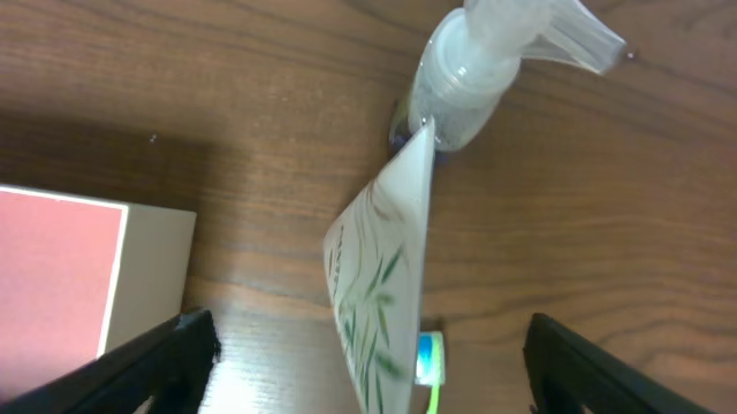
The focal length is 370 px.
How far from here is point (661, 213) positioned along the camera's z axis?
11.95 inches

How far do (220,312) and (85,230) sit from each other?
11.4cm

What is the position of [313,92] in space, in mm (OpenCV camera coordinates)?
(-40, -87, 288)

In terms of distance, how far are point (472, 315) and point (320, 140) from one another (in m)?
0.178

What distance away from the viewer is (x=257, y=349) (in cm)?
27.3

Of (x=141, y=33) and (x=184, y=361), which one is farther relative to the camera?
(x=141, y=33)

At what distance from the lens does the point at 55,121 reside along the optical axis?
272mm

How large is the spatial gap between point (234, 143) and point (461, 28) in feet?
0.615

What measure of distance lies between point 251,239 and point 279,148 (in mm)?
71

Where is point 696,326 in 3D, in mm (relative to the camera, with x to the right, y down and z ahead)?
(268, 98, 300)

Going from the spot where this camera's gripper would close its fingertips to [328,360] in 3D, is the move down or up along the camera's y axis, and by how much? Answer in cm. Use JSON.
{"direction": "down", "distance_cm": 8.0}

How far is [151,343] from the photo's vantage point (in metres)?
0.072

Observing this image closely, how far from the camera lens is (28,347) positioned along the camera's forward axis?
26.2cm

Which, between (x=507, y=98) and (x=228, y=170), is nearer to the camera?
(x=228, y=170)

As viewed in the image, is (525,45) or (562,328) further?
(525,45)

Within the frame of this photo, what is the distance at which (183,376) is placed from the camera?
0.256 feet

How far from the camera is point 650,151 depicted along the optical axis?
306 millimetres

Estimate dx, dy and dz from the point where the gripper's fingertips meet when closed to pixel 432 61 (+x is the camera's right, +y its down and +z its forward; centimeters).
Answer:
(3.2, -10.2, 7.9)

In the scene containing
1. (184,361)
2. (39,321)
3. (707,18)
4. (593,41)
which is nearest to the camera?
(184,361)

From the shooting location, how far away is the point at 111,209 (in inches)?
10.65

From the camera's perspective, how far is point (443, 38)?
0.549 feet

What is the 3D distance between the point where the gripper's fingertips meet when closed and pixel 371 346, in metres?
0.003

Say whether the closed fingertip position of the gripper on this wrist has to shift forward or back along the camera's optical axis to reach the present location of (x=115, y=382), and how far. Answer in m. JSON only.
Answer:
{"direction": "back", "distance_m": 0.035}

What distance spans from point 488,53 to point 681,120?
272mm

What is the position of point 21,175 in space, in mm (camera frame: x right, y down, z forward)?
(-249, -22, 268)

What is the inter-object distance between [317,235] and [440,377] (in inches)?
5.42

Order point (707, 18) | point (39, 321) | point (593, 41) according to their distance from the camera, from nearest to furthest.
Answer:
1. point (593, 41)
2. point (39, 321)
3. point (707, 18)
